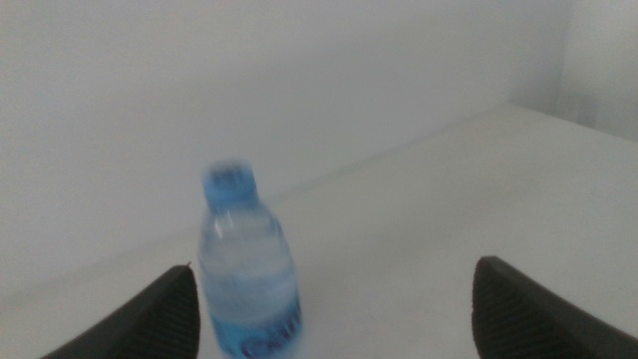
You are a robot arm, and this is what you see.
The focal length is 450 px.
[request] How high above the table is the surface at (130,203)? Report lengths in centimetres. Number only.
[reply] 6.8
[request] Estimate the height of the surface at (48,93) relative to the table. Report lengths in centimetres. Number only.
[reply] 19.3
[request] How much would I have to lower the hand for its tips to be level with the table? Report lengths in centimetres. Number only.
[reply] 21.5
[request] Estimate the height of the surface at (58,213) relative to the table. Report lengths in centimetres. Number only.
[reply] 8.5
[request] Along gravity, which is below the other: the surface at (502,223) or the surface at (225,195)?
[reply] surface at (502,223)
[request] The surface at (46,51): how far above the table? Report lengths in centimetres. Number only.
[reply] 22.5
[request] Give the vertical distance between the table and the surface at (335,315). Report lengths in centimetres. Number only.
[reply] 0.0
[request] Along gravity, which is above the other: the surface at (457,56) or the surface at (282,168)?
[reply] surface at (457,56)
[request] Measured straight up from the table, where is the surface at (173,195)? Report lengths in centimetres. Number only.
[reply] 5.8
